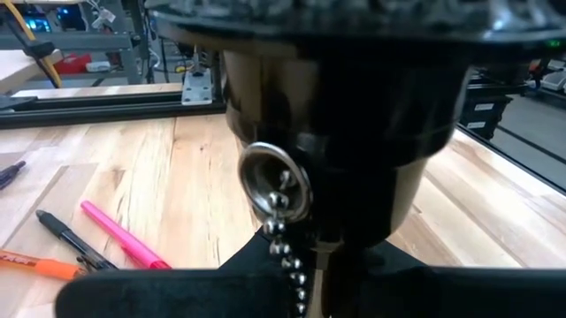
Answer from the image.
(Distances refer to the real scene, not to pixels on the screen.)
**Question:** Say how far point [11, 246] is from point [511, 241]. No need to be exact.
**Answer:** About 0.45 m.

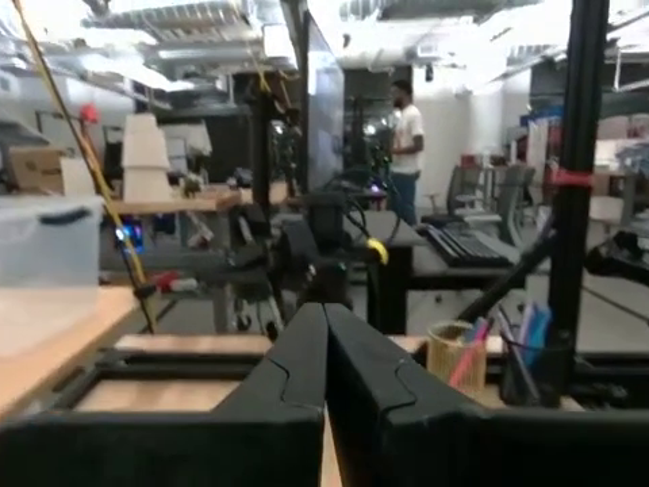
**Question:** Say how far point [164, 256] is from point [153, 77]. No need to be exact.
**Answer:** About 4.23 m.

